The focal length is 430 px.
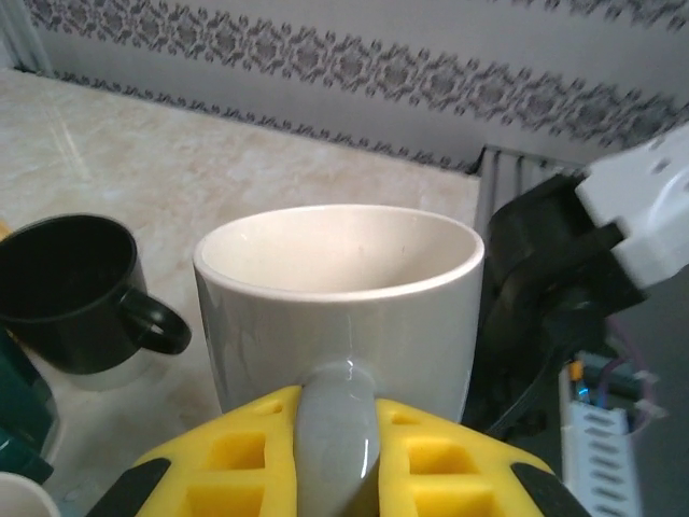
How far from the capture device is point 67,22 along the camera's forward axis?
24.63 inches

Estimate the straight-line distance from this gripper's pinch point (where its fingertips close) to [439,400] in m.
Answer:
0.029

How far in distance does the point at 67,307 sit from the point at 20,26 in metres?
0.598

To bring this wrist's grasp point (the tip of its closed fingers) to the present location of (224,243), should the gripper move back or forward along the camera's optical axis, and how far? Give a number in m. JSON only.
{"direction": "forward", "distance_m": 0.039}

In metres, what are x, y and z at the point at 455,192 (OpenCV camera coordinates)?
(0.136, -0.080, 0.486)

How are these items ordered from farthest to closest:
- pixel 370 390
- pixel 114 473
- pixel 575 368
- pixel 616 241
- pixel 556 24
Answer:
pixel 556 24, pixel 575 368, pixel 114 473, pixel 616 241, pixel 370 390

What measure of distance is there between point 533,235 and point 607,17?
33.4cm

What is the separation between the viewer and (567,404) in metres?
0.316

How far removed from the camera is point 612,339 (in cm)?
35.7

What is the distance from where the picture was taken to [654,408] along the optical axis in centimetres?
32.0

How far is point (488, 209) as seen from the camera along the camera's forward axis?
47.0 cm

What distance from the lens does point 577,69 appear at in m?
0.461

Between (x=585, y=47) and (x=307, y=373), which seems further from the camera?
(x=585, y=47)

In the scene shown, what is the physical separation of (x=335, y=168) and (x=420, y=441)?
456 mm

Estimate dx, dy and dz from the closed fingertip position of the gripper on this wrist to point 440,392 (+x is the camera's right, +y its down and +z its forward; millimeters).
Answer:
(26, -1, 14)

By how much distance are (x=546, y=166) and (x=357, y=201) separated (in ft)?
0.850

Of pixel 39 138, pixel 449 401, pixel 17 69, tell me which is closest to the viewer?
pixel 449 401

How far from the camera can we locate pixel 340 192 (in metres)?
0.474

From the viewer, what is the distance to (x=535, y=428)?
298 mm

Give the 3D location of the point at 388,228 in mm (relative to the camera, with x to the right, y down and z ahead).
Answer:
(18, -12, 150)

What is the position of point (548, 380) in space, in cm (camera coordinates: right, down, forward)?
(14.7, 8.3, 29.3)

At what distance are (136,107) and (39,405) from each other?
1.500ft

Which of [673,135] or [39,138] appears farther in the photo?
[39,138]

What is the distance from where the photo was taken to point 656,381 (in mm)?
336

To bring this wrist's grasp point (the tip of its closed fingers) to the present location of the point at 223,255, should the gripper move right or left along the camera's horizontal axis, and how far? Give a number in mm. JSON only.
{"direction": "left", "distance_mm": 36}

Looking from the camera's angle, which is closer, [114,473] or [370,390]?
[370,390]

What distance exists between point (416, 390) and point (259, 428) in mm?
42
